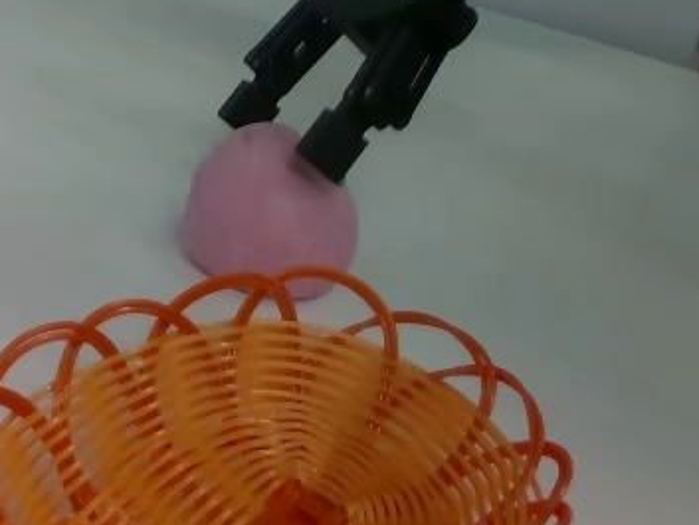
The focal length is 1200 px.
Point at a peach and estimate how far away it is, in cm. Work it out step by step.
Pixel: (270, 218)
Edge pixels: (189, 202), (351, 194)
Apparent size = √((351 - 189)² + (202 - 194)²) = 162 px
Actual size ≈ 5.9 cm
Distance = focal length · actual size / apparent size = 1200 · 5.9 / 162 = 43.7 cm
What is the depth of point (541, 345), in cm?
44.9
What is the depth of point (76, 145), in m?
0.53
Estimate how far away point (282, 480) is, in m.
0.31
